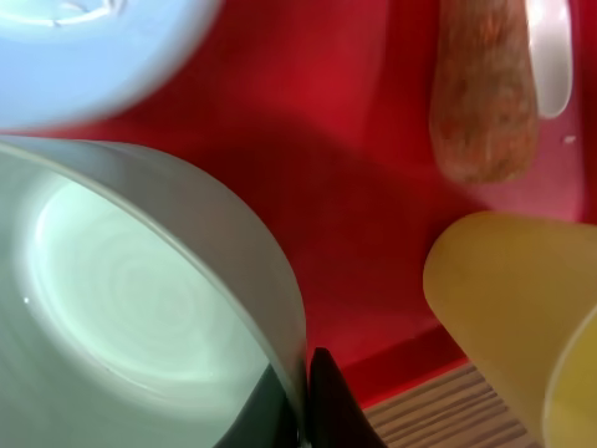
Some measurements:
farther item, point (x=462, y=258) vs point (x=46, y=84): point (x=462, y=258)
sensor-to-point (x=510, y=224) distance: 14.5 centimeters
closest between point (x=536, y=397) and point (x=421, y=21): point (x=536, y=397)
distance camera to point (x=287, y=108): 15.2 centimeters
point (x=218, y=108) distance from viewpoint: 14.7 centimeters
